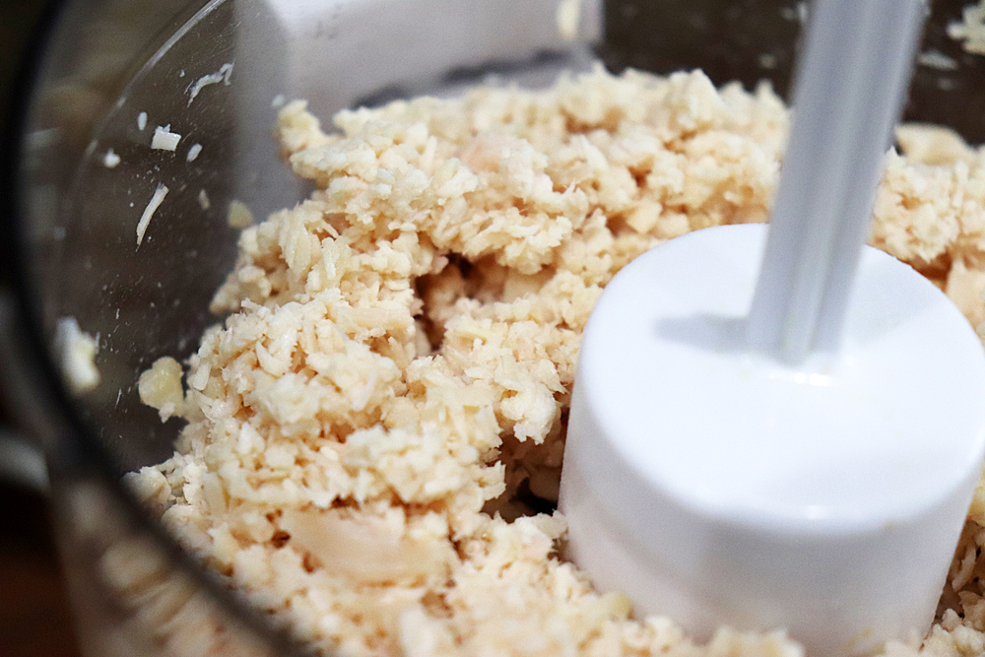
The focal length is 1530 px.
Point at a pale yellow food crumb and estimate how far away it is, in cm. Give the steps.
Pixel: (76, 356)
Endpoints: (66, 317), (86, 391)
Size in pixels = √((86 - 66)² + (391 - 317)²) = 77 px
Actual size ≈ 1.0 cm
Distance = focal length × actual size / size in pixels = 1530 × 1.0 / 77 = 19.9 cm
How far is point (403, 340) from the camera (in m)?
0.23
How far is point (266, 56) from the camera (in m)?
0.26
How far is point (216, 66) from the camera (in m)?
0.24
